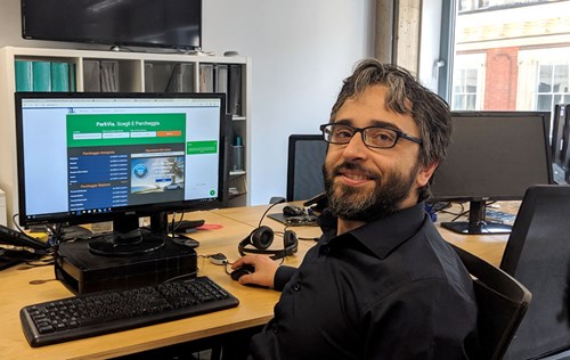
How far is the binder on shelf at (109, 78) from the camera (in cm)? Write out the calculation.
Edge pixels: (109, 60), (110, 92)
True span ~ 19.2 cm
Span in pixels = sqrt((110 - 109)**2 + (92 - 60)**2) = 32 px
Focal length ~ 600 px
Depth = focal length * true span / span in pixels = 600 * 19.2 / 32 = 360.0 cm
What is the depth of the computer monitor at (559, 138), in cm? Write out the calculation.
Edge pixels: (563, 104), (559, 165)
True span ~ 31.5 cm
Span in pixels = sqrt((563 - 559)**2 + (165 - 104)**2) = 61 px
Depth = focal length * true span / span in pixels = 600 * 31.5 / 61 = 309.8 cm
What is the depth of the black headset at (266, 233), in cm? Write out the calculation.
Edge pixels: (238, 244), (298, 244)
True span ~ 19.8 cm
Span in pixels = 298 - 238 = 60 px
Depth = focal length * true span / span in pixels = 600 * 19.8 / 60 = 198.0 cm
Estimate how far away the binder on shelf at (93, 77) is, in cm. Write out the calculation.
Edge pixels: (91, 59), (92, 92)
True span ~ 19.1 cm
Span in pixels = sqrt((92 - 91)**2 + (92 - 59)**2) = 33 px
Depth = focal length * true span / span in pixels = 600 * 19.1 / 33 = 347.3 cm
